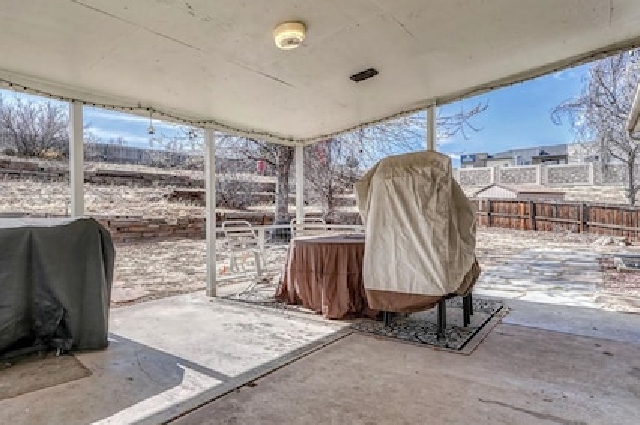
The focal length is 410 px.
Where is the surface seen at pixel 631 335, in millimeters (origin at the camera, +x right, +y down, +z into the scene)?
(2400, 964, 3609)

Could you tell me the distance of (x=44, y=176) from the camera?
824cm

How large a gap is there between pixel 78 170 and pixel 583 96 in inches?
608

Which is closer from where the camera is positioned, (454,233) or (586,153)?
(454,233)

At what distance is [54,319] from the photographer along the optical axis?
9.22 ft

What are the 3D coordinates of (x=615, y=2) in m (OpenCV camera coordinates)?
(2.03, -1.48, 3.19)

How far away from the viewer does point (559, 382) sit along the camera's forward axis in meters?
2.69

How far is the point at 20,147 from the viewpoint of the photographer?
8316 millimetres

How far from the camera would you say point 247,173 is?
37.2 ft

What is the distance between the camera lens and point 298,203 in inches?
261

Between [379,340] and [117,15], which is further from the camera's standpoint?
[379,340]

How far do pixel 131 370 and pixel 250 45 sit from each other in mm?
2611

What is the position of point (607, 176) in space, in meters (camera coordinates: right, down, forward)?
(10.51, -1.36, 16.95)

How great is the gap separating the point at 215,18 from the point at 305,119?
2691mm

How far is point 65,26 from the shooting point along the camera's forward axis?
8.48 feet

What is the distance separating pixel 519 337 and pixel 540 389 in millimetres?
1003

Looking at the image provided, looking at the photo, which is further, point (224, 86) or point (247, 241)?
point (247, 241)

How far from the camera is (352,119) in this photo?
566 centimetres

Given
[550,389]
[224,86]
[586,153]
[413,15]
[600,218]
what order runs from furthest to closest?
[586,153]
[600,218]
[224,86]
[413,15]
[550,389]

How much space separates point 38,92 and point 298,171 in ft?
12.8

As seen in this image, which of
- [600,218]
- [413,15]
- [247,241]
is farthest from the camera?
[600,218]

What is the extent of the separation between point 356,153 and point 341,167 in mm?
769

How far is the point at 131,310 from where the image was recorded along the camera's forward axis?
4.06m
